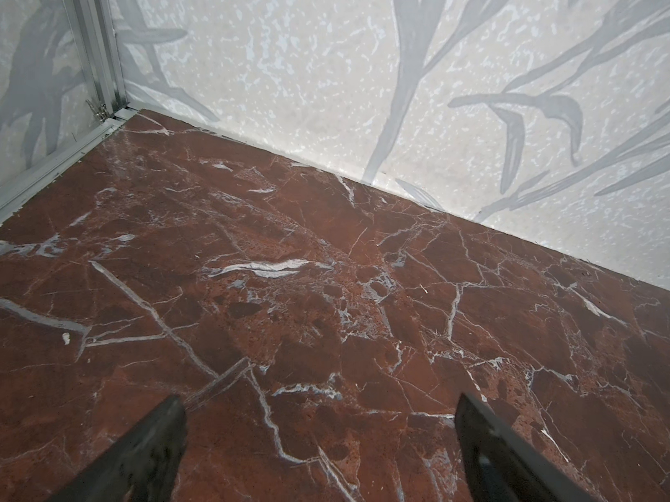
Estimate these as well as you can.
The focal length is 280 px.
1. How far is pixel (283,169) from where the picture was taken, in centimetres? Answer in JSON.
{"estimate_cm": 38.4}
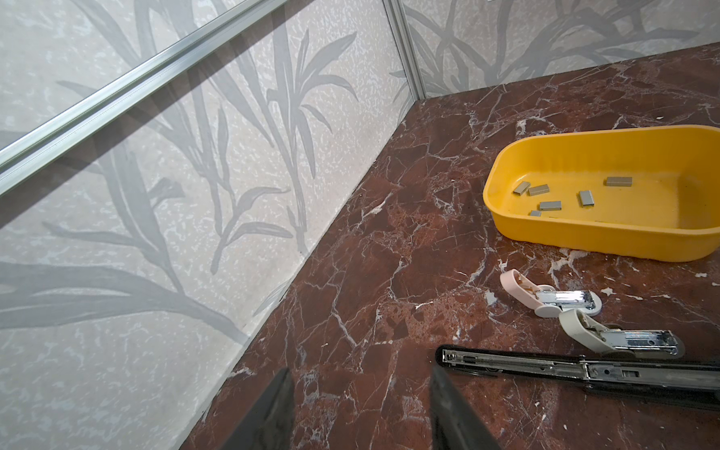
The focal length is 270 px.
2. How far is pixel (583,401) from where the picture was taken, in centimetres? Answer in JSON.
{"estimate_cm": 26.3}
